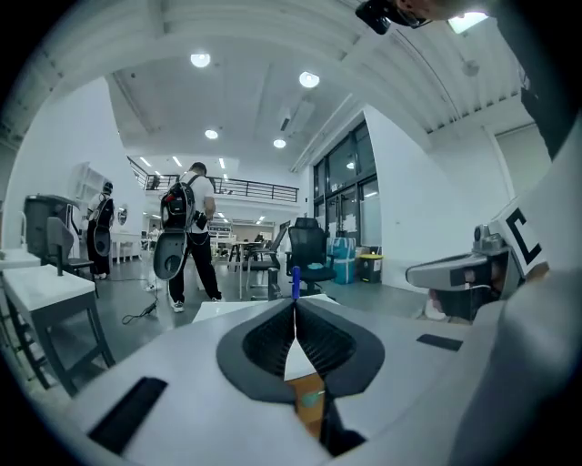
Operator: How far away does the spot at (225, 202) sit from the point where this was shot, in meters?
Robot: The camera is 5.38 m from the spot at (225, 202).
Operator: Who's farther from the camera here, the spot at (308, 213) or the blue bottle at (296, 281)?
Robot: It's the spot at (308, 213).
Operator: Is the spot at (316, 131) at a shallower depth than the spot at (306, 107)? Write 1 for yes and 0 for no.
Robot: 0
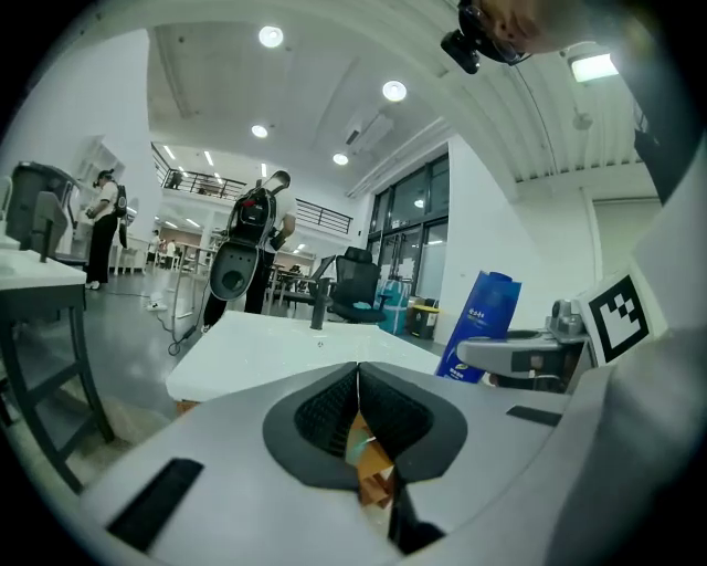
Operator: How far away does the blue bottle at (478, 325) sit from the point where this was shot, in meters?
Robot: The camera is 0.15 m from the blue bottle at (478, 325).
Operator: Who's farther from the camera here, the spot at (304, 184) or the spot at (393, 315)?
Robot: It's the spot at (304, 184).
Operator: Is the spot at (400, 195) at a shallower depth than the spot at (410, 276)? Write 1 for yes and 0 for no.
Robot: 0
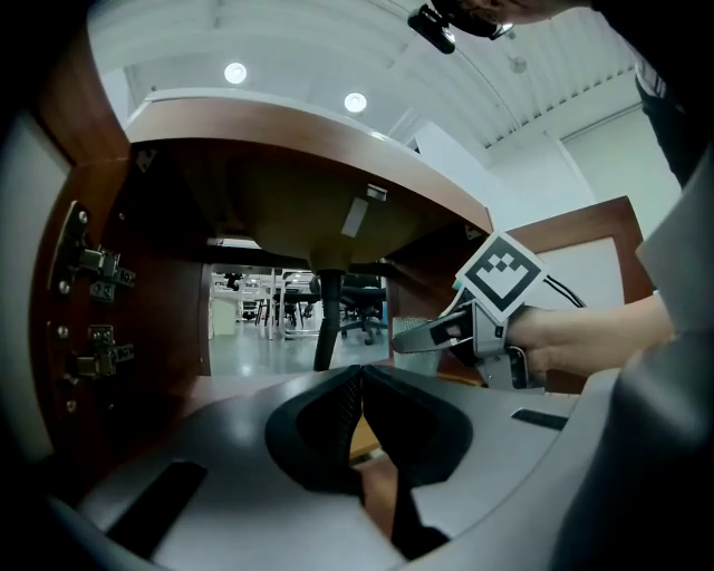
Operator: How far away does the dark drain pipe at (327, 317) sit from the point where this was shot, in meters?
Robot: The camera is 0.30 m from the dark drain pipe at (327, 317).
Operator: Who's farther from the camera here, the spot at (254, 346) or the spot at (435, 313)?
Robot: It's the spot at (254, 346).
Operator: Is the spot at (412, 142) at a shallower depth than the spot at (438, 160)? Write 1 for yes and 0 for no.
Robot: 0
